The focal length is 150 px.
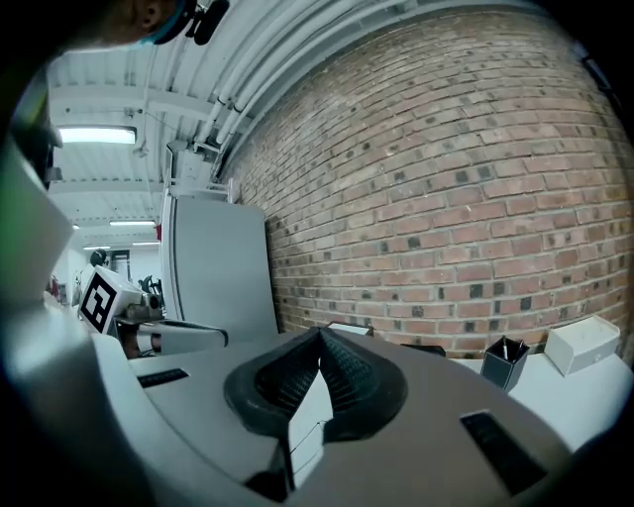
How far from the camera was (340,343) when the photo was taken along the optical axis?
0.289 feet

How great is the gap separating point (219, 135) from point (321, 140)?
4.189ft

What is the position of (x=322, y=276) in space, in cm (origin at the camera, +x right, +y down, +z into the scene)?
(1.0, 10.6, 69.9)

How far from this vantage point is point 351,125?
1.798 feet

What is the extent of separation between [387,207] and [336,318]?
52.0 centimetres

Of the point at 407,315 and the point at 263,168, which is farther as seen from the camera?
the point at 263,168

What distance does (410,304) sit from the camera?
17.97 inches

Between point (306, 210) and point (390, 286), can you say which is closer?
point (390, 286)

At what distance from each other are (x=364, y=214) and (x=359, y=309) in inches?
15.06

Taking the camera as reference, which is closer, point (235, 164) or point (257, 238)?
point (257, 238)

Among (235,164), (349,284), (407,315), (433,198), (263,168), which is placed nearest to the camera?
(433,198)

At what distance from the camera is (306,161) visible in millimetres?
728

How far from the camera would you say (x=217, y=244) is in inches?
25.56

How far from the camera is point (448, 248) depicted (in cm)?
37.8

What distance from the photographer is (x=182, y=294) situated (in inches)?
19.58

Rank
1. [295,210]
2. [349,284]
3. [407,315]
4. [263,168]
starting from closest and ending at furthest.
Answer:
[407,315] < [349,284] < [295,210] < [263,168]

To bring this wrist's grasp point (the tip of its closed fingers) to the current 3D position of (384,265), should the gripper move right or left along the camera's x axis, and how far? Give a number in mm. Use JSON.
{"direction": "right", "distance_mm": 239}

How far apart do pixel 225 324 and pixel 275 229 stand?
61.5cm

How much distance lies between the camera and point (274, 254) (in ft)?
3.088

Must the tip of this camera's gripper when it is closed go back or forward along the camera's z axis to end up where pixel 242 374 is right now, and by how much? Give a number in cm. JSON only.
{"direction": "back", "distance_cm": 6.0}

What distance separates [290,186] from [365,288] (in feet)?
2.234

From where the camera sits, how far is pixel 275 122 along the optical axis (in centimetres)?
91.8

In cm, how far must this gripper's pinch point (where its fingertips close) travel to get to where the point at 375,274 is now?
48.1

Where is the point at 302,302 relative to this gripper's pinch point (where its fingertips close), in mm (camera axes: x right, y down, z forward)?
(-90, 212, 689)

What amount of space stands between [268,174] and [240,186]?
0.549m

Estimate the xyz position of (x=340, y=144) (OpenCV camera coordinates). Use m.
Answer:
(0.092, -0.508, 0.593)

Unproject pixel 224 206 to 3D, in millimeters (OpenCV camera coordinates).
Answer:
(-505, -253, 688)
